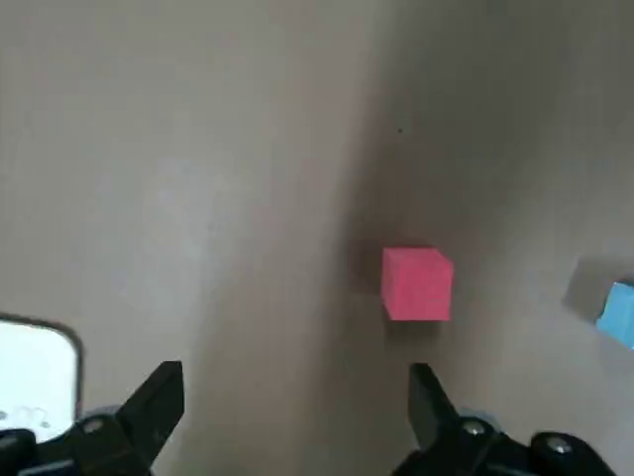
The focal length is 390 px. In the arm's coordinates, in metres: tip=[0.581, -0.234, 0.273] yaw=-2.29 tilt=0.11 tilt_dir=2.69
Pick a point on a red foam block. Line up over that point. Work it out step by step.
Red foam block: pixel (416, 284)
Where the gripper would land: (308, 232)
Error right in the image: about 0.106 m
Error up in the image: about -0.041 m
Image right, in the arm's axes = (cos(yaw), sin(yaw)) = (cos(-2.29), sin(-2.29)) = (-0.659, -0.752)
Image up, in the arm's axes = (-sin(yaw), cos(yaw)) = (0.752, -0.659)
Move = error right * image right + error up * image up = 0.106 * (-0.659, -0.752) + (-0.041) * (0.752, -0.659) = (-0.101, -0.053) m
New position = tip + move = (0.581, -0.234) + (-0.101, -0.053) = (0.480, -0.287) m
Length of the move = sqrt((-0.101)^2 + (-0.053)^2) = 0.114 m
Lined up before the move (within 0.02 m)? 0.114 >= 0.02, so no
